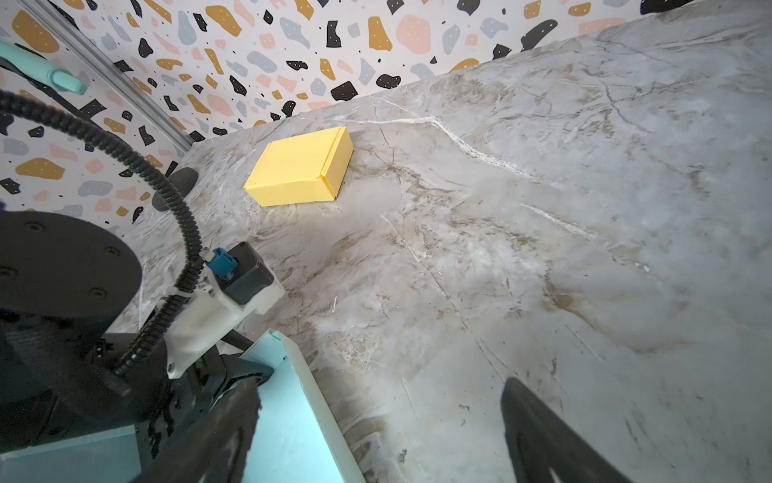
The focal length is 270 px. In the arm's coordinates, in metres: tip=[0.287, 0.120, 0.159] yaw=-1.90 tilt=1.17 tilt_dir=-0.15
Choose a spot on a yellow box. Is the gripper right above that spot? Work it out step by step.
Yellow box: pixel (298, 172)
Spot straight below the gripper: (452, 432)
Gap right in the image ≈ -0.159 m
Gap up in the image ≈ 0.293 m
Image right, in the arm's axes = (cos(yaw), sin(yaw)) = (cos(-1.90), sin(-1.90)) = (-0.323, -0.946)
Image up, in the arm's axes = (-sin(yaw), cos(yaw)) = (0.946, -0.323)
Move = gap right × image right + gap up × image up = -0.159 × (-0.323, -0.946) + 0.293 × (0.946, -0.323) = (0.329, 0.056) m
Goal = tip + move = (0.287, 0.120) + (0.329, 0.056) = (0.616, 0.176) m
Length of the move = √(0.329² + 0.056²) = 0.334 m
Lined up (within 0.02 m)? 0.334 ≥ 0.02, so no
